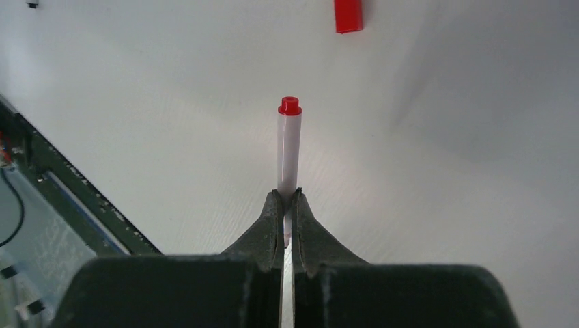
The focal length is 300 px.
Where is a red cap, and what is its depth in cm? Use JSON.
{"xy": [348, 22], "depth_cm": 16.5}
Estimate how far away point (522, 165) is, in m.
0.15
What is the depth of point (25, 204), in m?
0.54
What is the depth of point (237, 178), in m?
0.26
